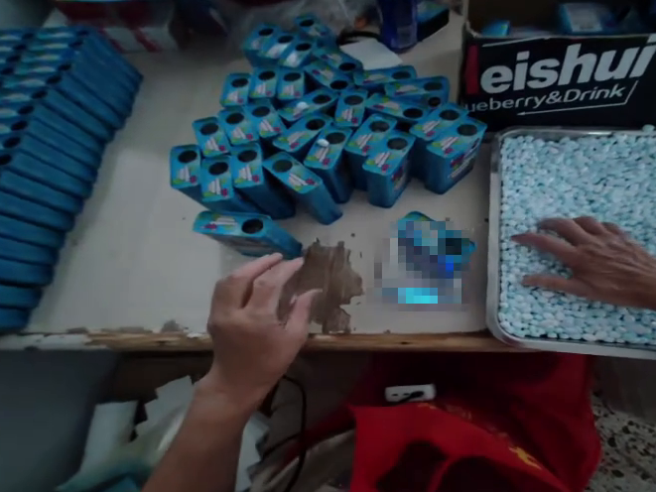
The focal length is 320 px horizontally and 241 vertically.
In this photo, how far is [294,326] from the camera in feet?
0.982

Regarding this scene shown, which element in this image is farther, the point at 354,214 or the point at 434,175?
the point at 354,214

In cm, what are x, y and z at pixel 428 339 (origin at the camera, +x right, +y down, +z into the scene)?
(11.2, 13.8, 32.9)

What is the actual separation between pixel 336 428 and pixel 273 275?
0.695ft

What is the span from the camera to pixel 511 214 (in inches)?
14.44

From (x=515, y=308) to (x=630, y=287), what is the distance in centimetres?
11.1

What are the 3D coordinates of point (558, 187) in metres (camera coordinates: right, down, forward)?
(0.304, -0.106, 0.374)

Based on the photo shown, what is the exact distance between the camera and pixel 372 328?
1.197ft

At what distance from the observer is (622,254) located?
0.261 metres

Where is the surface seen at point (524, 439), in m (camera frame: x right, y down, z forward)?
(0.223, 0.294, 0.295)

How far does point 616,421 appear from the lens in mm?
711

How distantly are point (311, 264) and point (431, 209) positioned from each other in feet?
0.619

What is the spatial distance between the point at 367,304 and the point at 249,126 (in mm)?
323

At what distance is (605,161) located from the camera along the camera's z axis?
367 mm

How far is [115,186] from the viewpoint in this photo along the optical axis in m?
0.575

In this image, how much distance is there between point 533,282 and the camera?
1.004ft

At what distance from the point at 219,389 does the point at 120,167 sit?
48.8cm

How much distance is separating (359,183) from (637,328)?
0.410 m

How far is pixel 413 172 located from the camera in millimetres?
442
